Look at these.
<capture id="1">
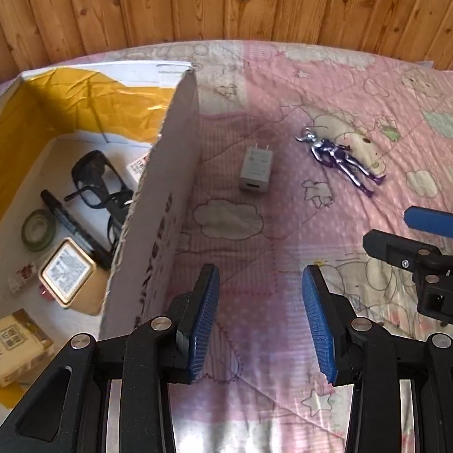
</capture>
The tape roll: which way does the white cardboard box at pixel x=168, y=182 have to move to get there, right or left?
Left
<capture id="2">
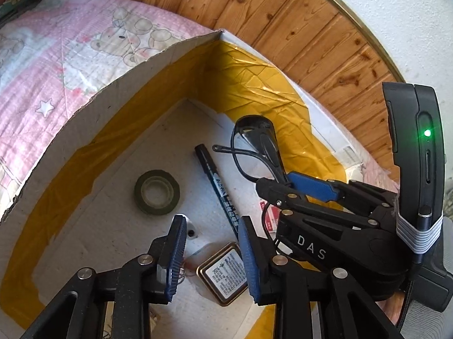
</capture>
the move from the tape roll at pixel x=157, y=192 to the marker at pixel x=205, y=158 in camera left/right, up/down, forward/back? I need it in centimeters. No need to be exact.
Right: 5cm; up: 4cm; forward: 3cm
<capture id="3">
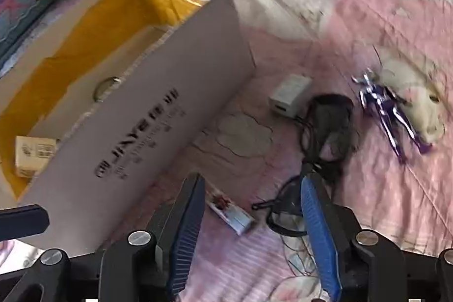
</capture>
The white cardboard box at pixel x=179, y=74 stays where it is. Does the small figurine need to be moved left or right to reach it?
Left
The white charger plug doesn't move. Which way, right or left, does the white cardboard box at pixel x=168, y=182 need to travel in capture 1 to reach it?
Right
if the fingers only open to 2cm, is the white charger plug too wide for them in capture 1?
Yes
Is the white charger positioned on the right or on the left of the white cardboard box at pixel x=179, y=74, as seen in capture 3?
Right
